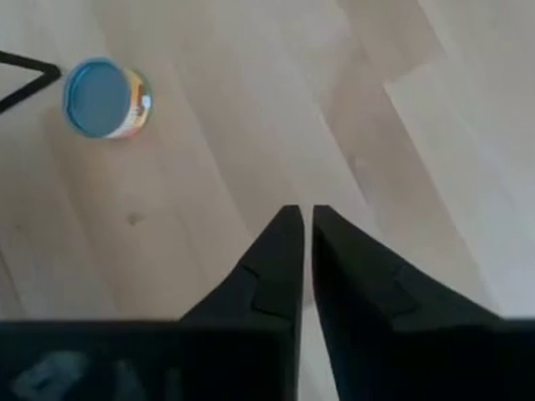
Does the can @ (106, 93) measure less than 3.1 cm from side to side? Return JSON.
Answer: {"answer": false}
